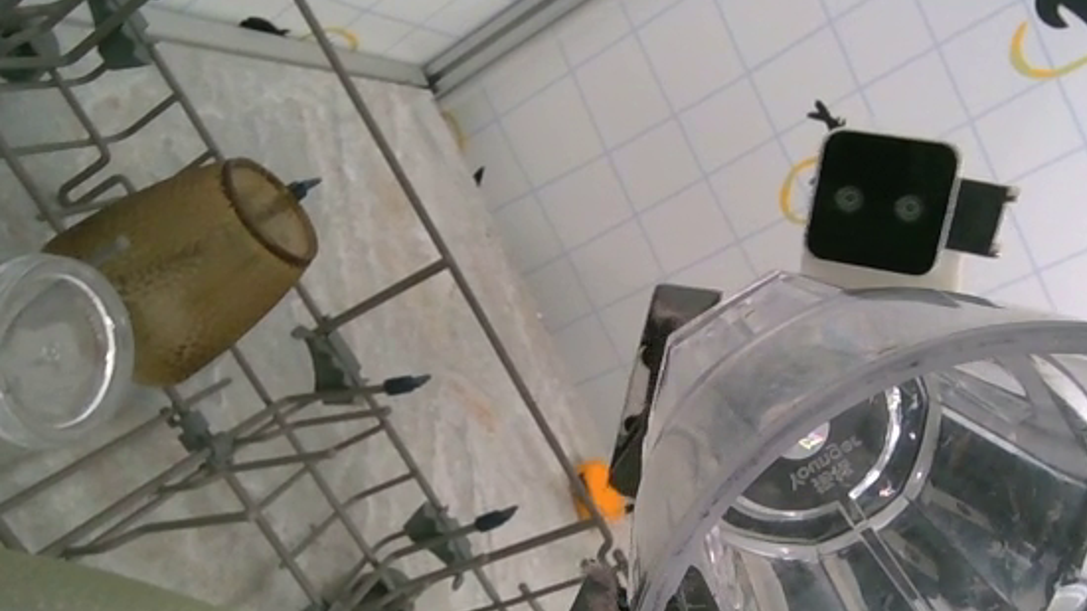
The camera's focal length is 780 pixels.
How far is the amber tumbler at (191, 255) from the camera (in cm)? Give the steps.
Physical span ≈ 6.5 cm
Endpoints: (146, 189), (246, 334)
Span in pixels = √((246 − 146)² + (334 − 189)²) = 176 px
Distance from the camera = focal length × physical span / span in pixels = 780 × 6.5 / 176 = 28.8 cm
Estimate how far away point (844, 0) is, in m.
0.713
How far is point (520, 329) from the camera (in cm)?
73.4
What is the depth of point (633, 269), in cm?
82.6
